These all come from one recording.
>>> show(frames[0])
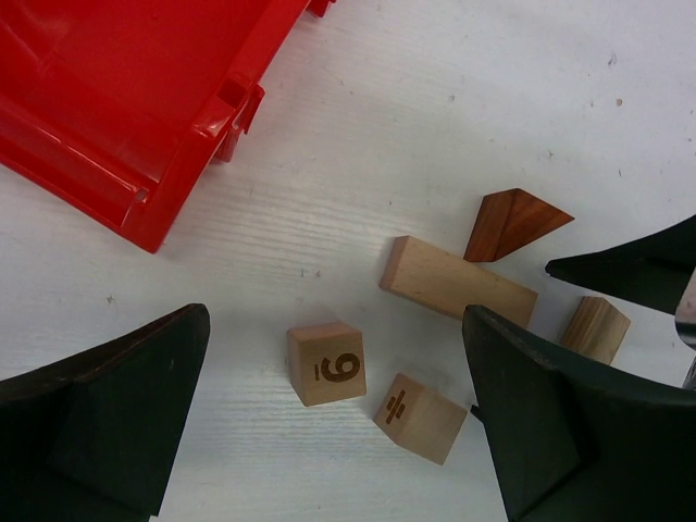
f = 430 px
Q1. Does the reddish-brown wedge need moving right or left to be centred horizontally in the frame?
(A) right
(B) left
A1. B

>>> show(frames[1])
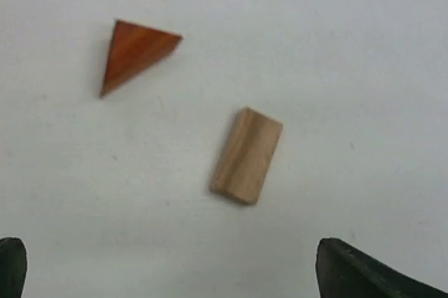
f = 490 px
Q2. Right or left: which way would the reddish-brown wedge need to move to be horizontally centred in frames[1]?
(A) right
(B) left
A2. A

